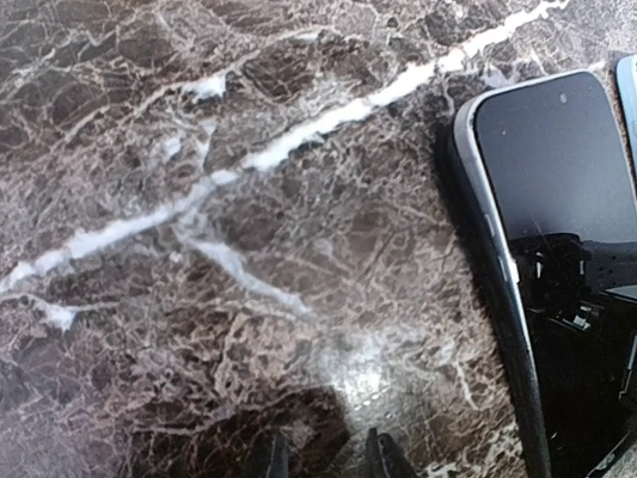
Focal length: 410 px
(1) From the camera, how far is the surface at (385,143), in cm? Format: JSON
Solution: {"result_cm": 11.2}
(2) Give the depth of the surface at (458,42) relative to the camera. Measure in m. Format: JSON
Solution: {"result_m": 0.122}
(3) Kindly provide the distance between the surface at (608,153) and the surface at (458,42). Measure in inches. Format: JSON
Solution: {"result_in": 2.5}
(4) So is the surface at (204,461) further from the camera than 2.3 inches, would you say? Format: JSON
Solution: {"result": true}
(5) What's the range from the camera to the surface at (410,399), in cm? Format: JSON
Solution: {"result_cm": 11.0}
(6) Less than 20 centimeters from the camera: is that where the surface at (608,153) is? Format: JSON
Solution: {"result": true}
